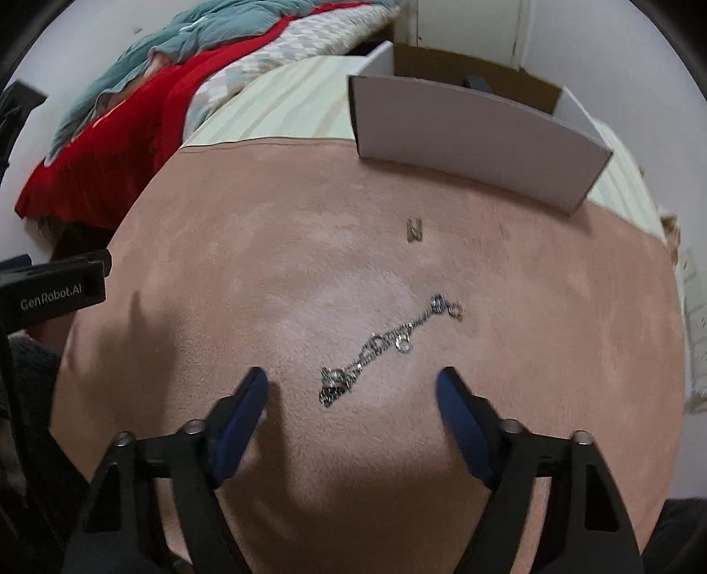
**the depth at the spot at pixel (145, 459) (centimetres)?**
5.1 cm.

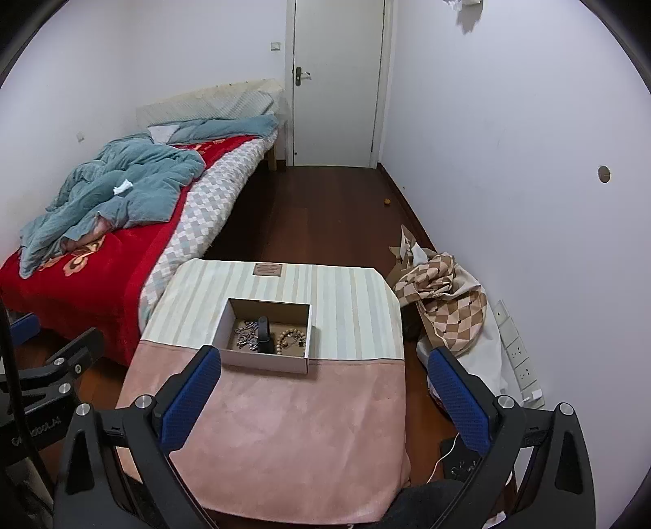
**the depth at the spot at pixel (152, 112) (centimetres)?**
167.9 cm.

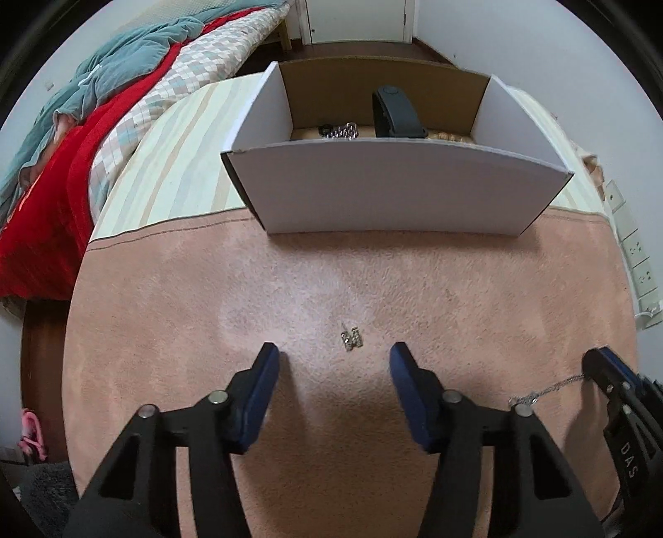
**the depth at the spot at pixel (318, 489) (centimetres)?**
10.2 cm.

